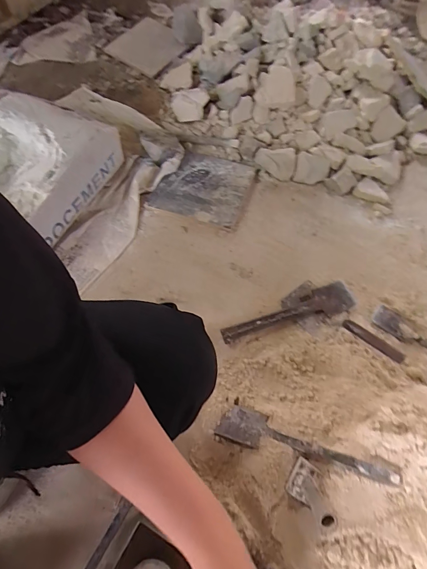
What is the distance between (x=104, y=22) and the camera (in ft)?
4.070

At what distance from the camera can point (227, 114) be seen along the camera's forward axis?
1041mm

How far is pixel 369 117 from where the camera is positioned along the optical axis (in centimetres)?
105.5

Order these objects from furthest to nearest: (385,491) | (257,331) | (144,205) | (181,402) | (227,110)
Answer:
(227,110)
(144,205)
(257,331)
(385,491)
(181,402)

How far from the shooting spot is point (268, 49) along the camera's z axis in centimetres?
107.7

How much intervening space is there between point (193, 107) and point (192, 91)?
0.168ft

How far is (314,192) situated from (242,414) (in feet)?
2.094

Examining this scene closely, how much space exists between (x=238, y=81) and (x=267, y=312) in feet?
2.495

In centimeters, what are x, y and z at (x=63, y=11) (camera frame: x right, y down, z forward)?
(-55.9, -102.3, 126.9)

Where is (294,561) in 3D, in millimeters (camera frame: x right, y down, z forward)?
(128, 436, 534)

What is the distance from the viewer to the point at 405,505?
543mm

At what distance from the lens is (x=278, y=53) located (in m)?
1.092

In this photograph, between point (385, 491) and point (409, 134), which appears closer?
point (385, 491)

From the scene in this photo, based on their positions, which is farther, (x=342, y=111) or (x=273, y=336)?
(x=342, y=111)

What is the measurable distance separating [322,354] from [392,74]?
3.219ft

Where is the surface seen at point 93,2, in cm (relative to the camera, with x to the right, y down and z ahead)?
(-47.7, -112.1, 134.9)

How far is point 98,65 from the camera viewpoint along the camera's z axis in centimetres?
115.3

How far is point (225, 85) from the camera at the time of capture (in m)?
1.100

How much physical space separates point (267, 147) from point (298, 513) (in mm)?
901

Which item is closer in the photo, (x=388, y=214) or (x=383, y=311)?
(x=383, y=311)

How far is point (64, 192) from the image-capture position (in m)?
0.809

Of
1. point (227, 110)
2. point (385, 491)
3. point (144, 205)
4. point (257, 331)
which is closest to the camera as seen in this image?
point (385, 491)

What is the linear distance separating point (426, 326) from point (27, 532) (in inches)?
35.82
